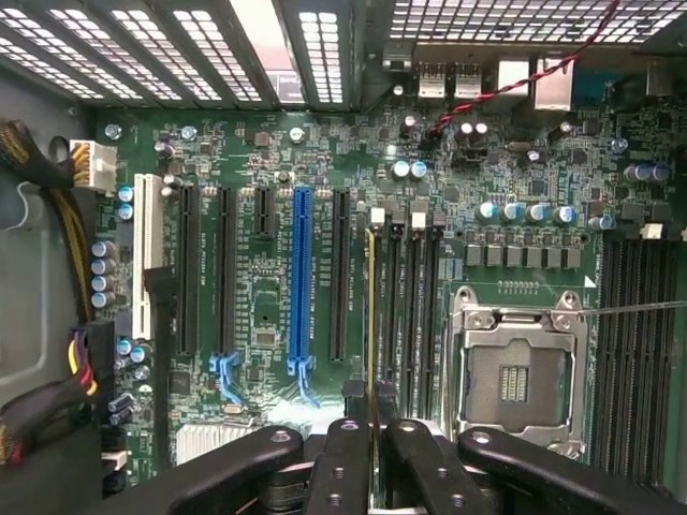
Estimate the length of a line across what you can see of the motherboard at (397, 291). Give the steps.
Actual span: about 28.4 cm
Edges: (94, 297), (620, 287)
Span in the image = sqrt((620 - 94)^2 + (297 - 287)^2) = 526 px
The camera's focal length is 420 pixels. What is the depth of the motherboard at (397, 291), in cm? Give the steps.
Depth = focal length * actual span / span in the image = 420 * 28.4 / 526 = 22.7 cm
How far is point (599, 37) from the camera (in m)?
0.182
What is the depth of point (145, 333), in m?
0.221
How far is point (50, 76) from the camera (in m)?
0.190
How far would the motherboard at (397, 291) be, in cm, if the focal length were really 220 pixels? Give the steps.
Depth = focal length * actual span / span in the image = 220 * 28.4 / 526 = 11.9 cm
